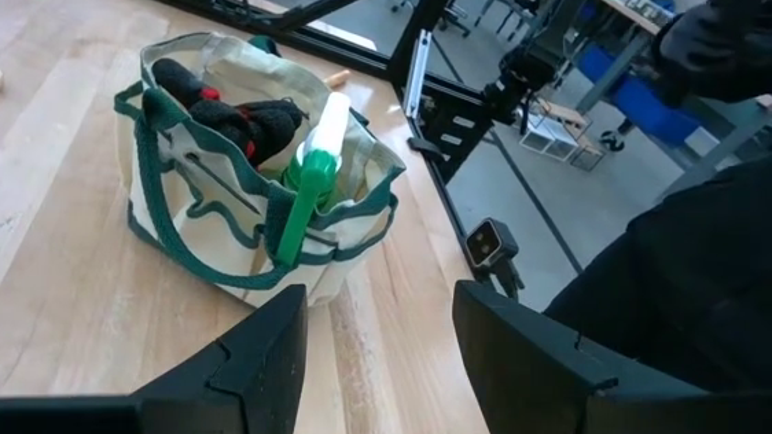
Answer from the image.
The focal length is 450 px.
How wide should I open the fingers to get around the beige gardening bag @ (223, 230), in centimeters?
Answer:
About 19.3 cm
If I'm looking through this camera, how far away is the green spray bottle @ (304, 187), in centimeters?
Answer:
About 21.3 cm
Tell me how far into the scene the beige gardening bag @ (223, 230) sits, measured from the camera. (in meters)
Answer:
About 0.273 m
